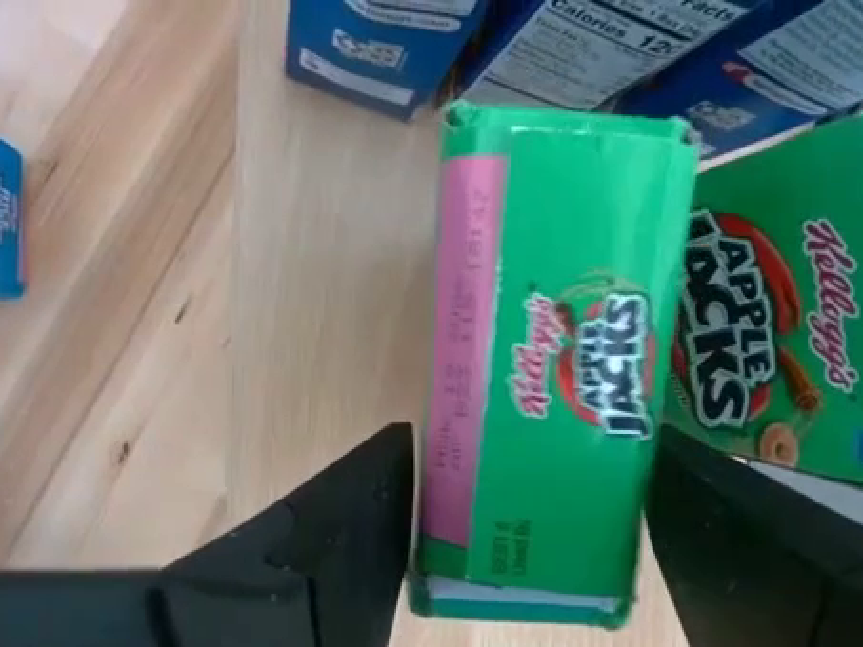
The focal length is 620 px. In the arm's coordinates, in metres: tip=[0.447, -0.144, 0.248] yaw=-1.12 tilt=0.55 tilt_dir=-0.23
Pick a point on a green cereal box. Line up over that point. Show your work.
Green cereal box: pixel (538, 362)
Going straight down, the gripper lands at: (528, 449)
Error right in the picture ≈ -0.010 m
Error up in the picture ≈ 0.015 m
Picture right, in the arm's axes = (cos(yaw), sin(yaw)) = (cos(-1.12), sin(-1.12)) = (0.436, -0.900)
Picture up, in the arm's axes = (-sin(yaw), cos(yaw)) = (0.900, 0.436)
Move = error right × picture right + error up × picture up = -0.010 × (0.436, -0.900) + 0.015 × (0.900, 0.436) = (0.009, 0.016) m
Target = tip + move = (0.447, -0.144) + (0.009, 0.016) = (0.456, -0.128) m
Length of the move = √(0.009² + 0.016²) = 0.018 m
Already lined up (within 0.02 m)? 0.018 < 0.02, so yes
